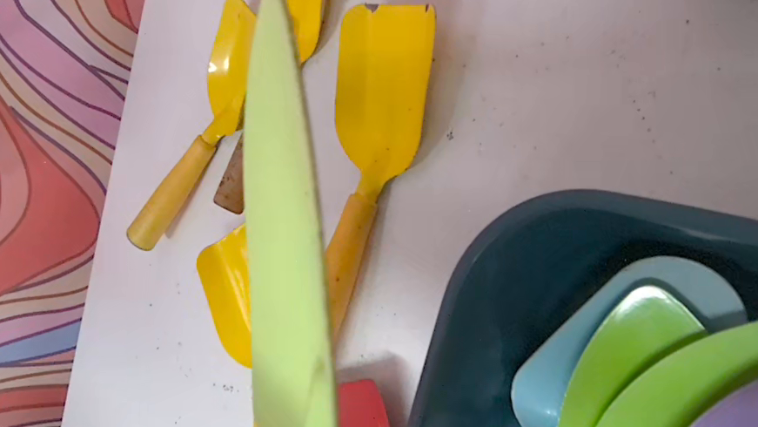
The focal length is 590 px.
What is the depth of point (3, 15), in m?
0.579
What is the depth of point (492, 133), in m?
0.292
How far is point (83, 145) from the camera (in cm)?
64.1
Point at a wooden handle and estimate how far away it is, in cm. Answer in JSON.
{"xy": [160, 211], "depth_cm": 47.0}
